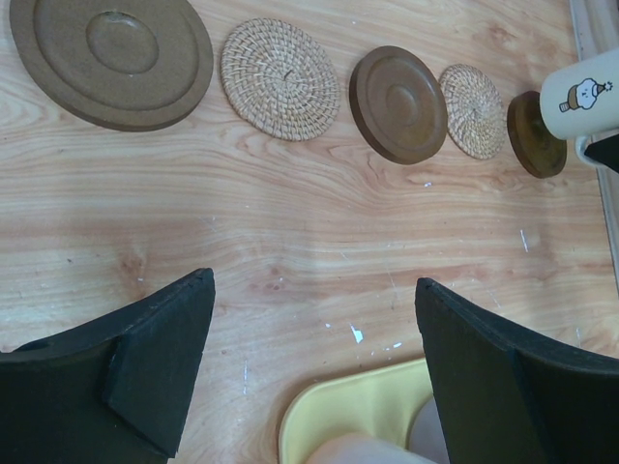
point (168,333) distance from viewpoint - 10.5 cm
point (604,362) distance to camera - 6.8 cm
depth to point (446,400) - 11.3 cm
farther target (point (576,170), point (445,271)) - point (576,170)
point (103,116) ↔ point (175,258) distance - 9.3 cm
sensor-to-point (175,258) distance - 23.6 cm
